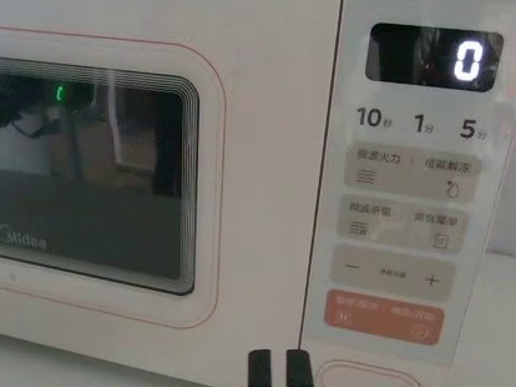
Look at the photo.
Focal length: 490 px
Can u tell how long the button near (405,275) is

5.8 cm

open gripper how much for the display near (435,56)?

2.3 cm

Would you say the display near (435,56) or the button near (405,275) is farther from the camera?

The button

The display near (435,56): how long?

5.2 cm

